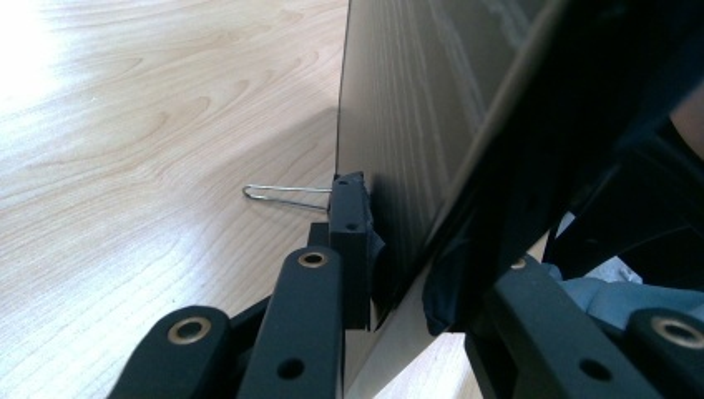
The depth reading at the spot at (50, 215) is 8.5 inches.
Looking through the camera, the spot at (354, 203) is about 3.8 inches away.
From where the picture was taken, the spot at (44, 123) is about 9.7 inches away.
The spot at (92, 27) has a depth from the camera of 12.2 inches.
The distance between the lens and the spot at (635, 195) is 16.5 inches.
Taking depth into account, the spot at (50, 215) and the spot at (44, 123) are 2.9 inches apart.
